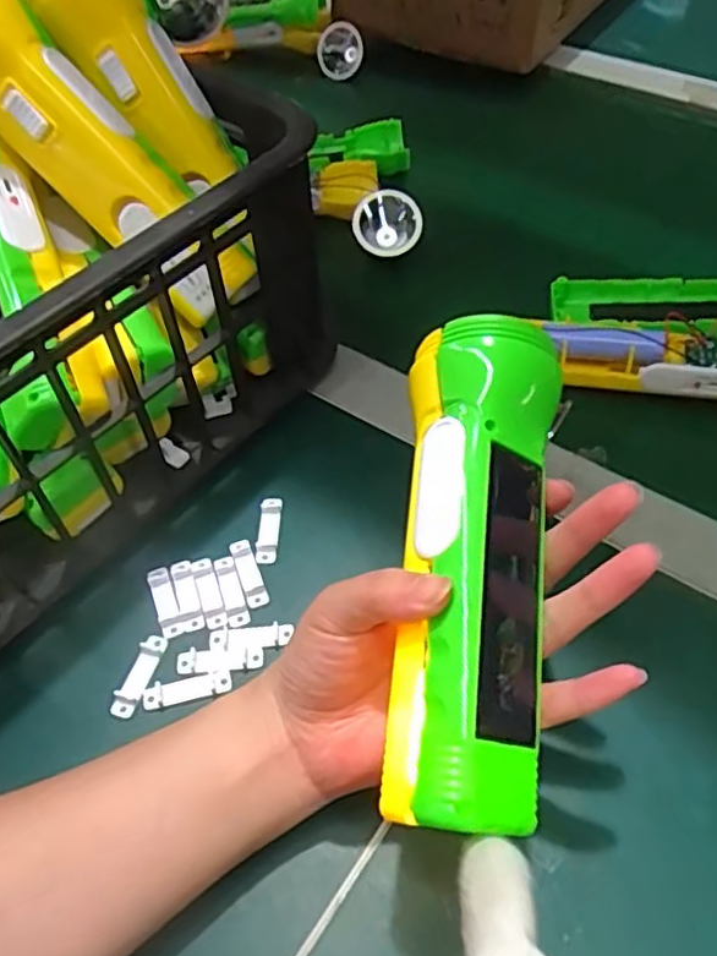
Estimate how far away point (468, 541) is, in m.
0.23
